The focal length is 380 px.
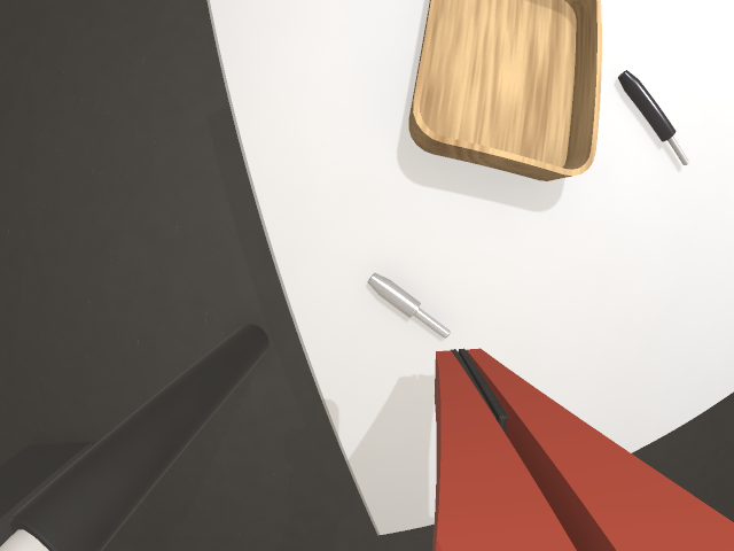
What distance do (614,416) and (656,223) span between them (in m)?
0.103

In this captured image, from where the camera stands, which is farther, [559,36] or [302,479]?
[302,479]

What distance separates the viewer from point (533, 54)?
0.136 meters

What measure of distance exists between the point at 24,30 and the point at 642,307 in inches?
71.14

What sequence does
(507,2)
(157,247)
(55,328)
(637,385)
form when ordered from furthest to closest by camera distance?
(55,328) → (157,247) → (637,385) → (507,2)

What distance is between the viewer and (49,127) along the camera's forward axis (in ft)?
2.702

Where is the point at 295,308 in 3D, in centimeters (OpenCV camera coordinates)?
(-3.1, 1.4, 16.0)

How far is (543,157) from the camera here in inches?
5.62

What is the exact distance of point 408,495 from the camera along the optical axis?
0.173 meters

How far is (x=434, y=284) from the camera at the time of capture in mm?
156

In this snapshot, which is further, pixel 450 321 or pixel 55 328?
pixel 55 328

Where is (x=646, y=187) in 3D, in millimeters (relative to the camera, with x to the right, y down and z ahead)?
(135, -43, 144)

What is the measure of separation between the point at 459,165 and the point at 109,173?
1.041 metres

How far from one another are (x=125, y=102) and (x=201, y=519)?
1.309 metres

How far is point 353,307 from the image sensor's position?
0.159 m

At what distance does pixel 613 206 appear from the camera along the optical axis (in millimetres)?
147

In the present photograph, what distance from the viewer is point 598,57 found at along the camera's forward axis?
115 mm

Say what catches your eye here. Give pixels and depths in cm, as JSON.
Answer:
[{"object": "tray", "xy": [510, 85], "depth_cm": 13.9}, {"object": "plug", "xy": [405, 302], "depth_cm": 15.0}]
